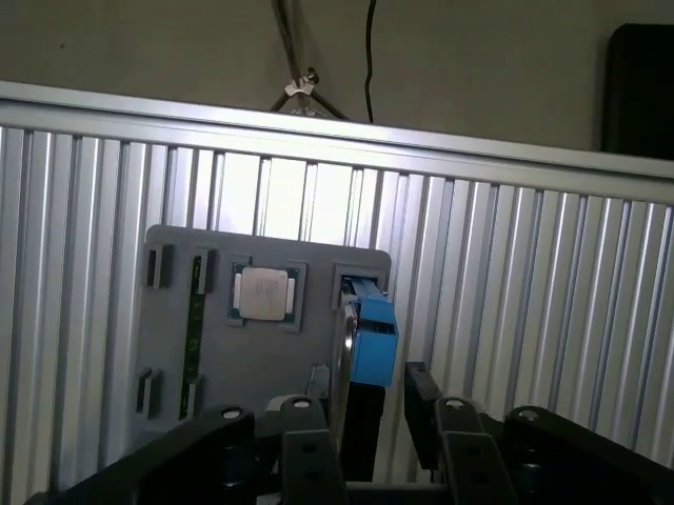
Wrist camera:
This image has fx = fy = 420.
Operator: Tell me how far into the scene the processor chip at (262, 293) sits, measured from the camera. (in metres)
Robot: 0.338 metres.
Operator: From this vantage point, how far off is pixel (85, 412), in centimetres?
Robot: 36.4 centimetres.
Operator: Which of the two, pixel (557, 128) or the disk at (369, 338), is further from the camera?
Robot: Pixel (557, 128).
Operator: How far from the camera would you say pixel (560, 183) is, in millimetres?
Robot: 361 millimetres.
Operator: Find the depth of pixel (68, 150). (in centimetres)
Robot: 34.7 centimetres.
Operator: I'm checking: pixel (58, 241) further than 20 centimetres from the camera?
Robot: Yes.
